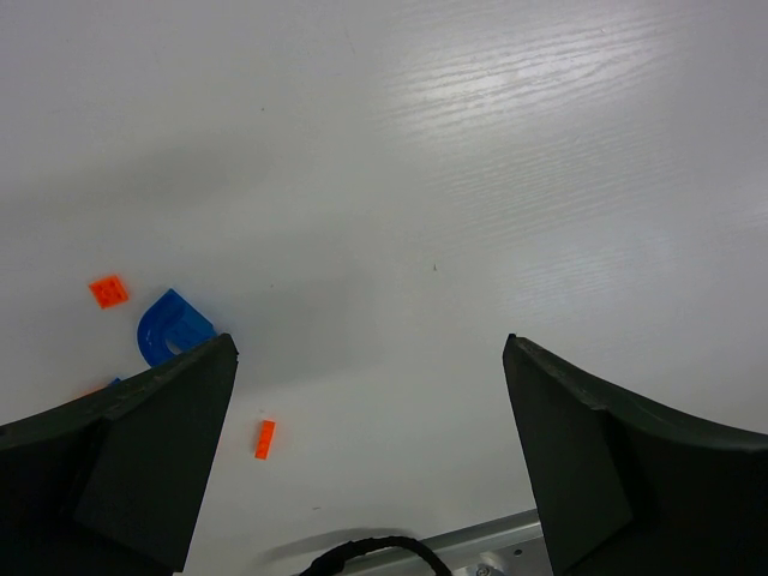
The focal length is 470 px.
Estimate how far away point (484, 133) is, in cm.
26.8
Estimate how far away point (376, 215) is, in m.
0.276
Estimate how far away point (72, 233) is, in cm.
26.1
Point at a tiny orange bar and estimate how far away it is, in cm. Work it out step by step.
Pixel: (108, 291)
Opposite edges: (96, 298), (123, 285)
Apparent size = sqrt((123 - 96)^2 + (298 - 285)^2) = 30 px
Actual size: about 1.8 cm
Depth = focal length * actual size / apparent size = 470 * 1.8 / 30 = 28.2 cm
